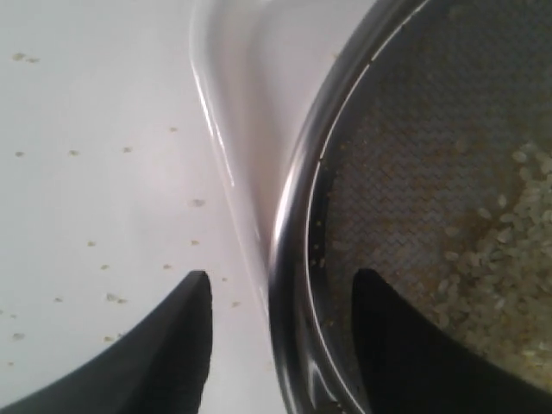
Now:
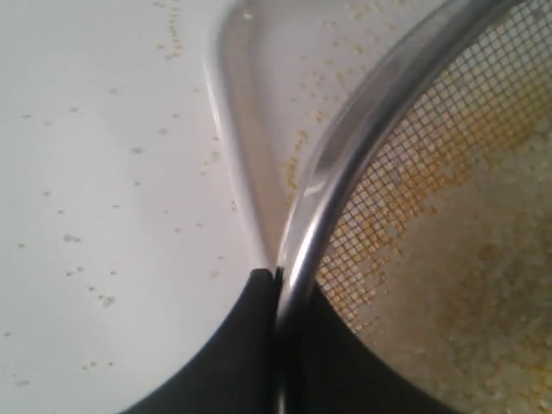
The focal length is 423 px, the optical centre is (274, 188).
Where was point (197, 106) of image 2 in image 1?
[275, 151]
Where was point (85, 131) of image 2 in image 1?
[142, 171]
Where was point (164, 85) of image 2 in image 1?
[237, 123]
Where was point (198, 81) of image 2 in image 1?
[280, 121]
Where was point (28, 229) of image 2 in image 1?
[70, 278]
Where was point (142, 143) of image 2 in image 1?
[205, 190]
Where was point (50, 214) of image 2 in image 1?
[94, 263]
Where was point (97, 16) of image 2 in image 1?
[166, 36]
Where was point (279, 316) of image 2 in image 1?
on the gripper
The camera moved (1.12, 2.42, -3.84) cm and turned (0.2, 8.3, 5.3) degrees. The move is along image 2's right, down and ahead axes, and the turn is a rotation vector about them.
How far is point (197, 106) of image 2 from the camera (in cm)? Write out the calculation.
In image 1: (275, 151)
Lens distortion: small
Without the rotation = (275, 151) rotated by (-0.2, -8.3, -5.3) degrees = (210, 155)
Disparity in y = 155 - 106 = 49 px
Pixels from centre = 155 - 188 = -33 px
Depth = (focal length * move down - pixels from centre * move ahead) / disparity = (423 * 2.42 - (-33) * (-3.84)) / 49 = (1023.66 - 126.72) / 49 = 896.94 / 49 = 18.3 cm
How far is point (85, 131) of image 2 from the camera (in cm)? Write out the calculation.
In image 1: (142, 171)
Lens distortion: small
Without the rotation = (142, 171) rotated by (-0.2, -8.3, -5.3) degrees = (70, 187)
Disparity in y = 187 - 131 = 56 px
Pixels from centre = 187 - 188 = -1 px
Depth = (focal length * move down - pixels from centre * move ahead) / disparity = (423 * 2.42 - (-1) * (-3.84)) / 56 = (1023.66 - 3.84) / 56 = 1019.82 / 56 = 18.2 cm
